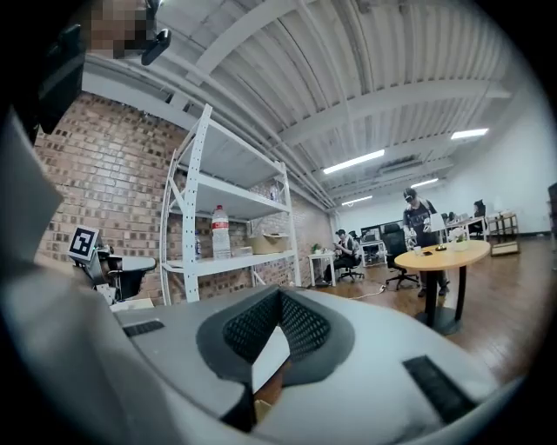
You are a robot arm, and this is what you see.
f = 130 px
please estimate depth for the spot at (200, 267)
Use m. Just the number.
0.48

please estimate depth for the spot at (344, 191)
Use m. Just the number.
4.25

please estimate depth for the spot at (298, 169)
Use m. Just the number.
2.92

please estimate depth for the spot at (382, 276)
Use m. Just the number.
2.37

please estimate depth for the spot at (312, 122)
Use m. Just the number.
1.72

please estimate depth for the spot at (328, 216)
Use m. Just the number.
5.97

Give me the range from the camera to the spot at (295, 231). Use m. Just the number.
2.79

